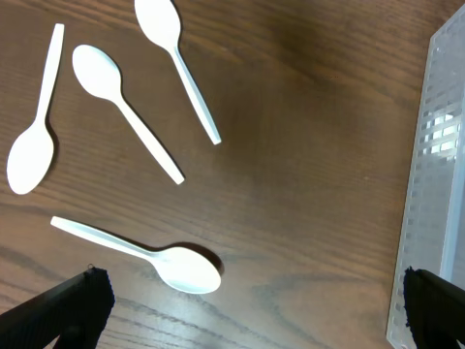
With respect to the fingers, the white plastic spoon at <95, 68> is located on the left.
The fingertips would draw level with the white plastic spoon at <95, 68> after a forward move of twenty-four centimetres.
